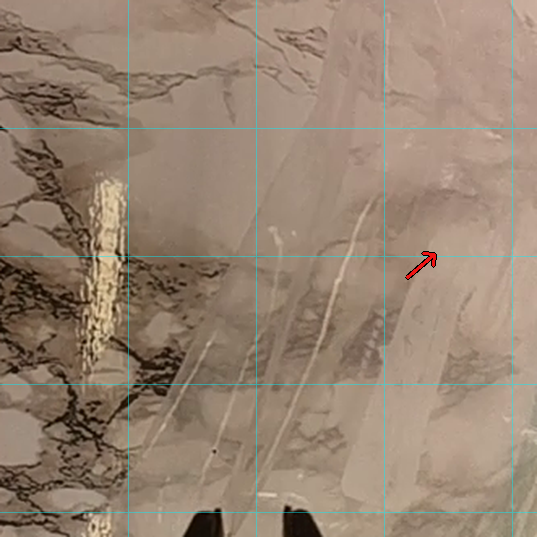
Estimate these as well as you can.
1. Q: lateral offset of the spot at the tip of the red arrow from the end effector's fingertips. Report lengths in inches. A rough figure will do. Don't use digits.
Right by four inches.
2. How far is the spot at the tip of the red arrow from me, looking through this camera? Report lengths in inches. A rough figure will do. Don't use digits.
Ten inches.
